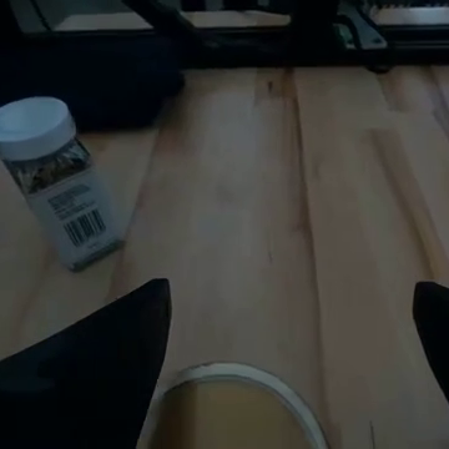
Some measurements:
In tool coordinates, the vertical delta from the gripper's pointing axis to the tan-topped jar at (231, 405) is 2.9cm down.
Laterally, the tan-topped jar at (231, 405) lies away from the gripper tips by 1.8cm to the left.
